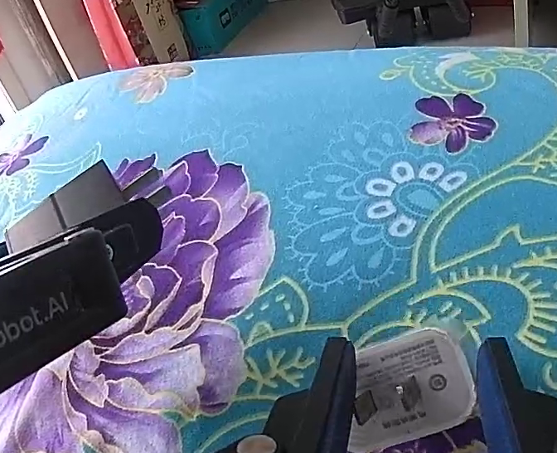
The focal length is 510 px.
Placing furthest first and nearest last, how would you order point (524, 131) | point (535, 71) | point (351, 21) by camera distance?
1. point (351, 21)
2. point (535, 71)
3. point (524, 131)

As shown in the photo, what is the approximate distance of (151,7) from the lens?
1.28 m

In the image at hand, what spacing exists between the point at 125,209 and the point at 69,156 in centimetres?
24.3

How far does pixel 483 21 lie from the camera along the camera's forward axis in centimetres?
108.2

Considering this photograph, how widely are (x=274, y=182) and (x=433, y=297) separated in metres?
0.11

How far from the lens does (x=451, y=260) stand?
188 mm

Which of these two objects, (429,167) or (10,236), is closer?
(10,236)

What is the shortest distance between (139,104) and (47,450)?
263mm

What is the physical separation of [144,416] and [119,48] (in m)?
1.29

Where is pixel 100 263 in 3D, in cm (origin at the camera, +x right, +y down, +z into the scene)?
(-3.8, 0.8, 10.2)

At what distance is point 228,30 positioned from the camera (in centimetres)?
149.0

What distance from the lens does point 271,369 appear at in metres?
0.19

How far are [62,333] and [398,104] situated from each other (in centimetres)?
21.6

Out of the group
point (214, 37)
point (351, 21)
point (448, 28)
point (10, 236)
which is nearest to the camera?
point (10, 236)

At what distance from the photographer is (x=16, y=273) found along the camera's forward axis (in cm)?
8.9

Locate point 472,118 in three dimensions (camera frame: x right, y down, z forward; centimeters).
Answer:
(9.4, -5.4, 23.3)

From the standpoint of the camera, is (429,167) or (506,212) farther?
(429,167)

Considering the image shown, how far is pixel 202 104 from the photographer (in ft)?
1.12

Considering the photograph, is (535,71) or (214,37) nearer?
(535,71)

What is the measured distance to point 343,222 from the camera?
0.725 feet

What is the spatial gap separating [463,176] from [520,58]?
10.2cm

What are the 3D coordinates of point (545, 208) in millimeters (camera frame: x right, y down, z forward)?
(108, -7, 185)

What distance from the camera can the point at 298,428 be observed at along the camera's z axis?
87 millimetres
